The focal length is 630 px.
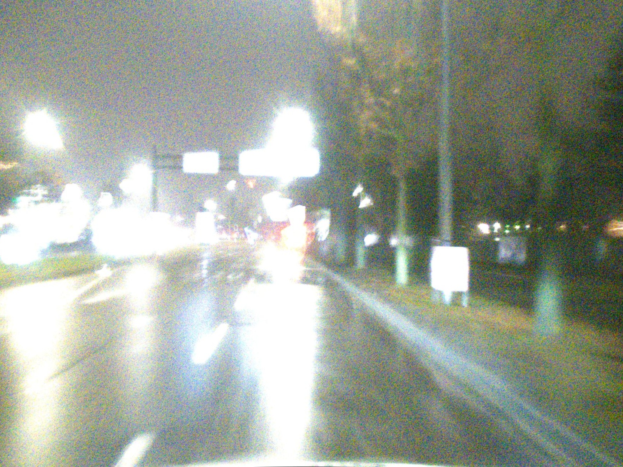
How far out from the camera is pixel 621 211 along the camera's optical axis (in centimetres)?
2894

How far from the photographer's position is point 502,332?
8.95m

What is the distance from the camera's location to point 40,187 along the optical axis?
5721 cm

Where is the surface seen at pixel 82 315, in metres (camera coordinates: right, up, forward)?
(-4.25, -1.44, 11.61)

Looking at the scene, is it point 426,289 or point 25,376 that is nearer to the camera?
point 25,376

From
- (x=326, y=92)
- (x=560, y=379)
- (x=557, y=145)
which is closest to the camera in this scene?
(x=560, y=379)

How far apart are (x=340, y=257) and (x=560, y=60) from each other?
2981 cm

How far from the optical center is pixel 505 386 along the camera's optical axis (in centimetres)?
619

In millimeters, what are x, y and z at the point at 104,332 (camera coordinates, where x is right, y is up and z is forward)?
(-3220, -1461, 9727)

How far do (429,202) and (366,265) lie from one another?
29715mm

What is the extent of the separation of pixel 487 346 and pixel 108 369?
15.1 feet

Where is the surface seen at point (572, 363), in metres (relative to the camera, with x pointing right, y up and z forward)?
(2.90, -1.38, 7.03)

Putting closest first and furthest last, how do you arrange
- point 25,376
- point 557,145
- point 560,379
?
point 560,379
point 25,376
point 557,145

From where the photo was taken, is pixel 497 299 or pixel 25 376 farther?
pixel 497 299

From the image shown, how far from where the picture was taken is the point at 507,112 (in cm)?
1747

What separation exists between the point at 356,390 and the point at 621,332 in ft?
16.8

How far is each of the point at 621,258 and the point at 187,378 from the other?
88.4 ft

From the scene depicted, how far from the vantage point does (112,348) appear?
27.3ft

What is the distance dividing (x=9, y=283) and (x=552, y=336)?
1351 centimetres

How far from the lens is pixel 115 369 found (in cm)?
714

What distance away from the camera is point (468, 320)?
10444 mm

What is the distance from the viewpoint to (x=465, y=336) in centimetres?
870
